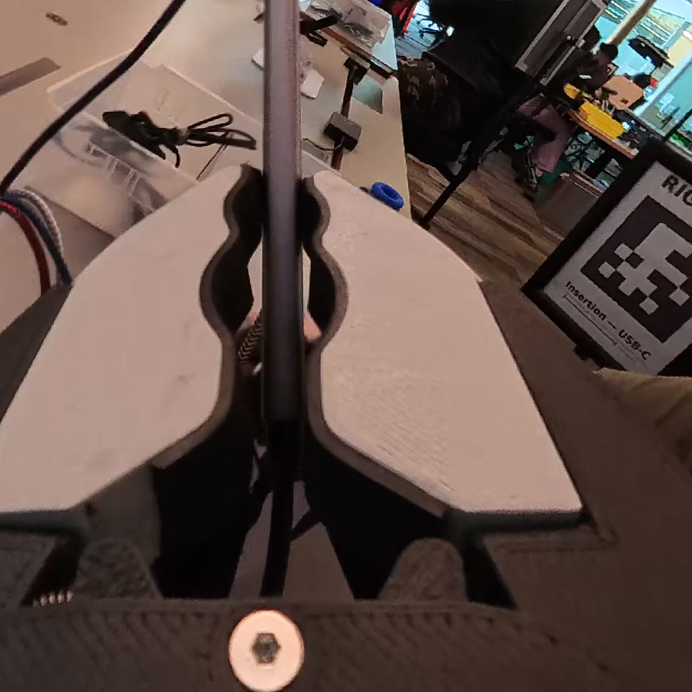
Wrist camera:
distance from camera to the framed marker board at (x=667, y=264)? approx. 0.921m
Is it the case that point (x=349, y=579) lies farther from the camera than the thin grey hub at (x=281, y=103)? yes
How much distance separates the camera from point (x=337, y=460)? approx. 0.074m
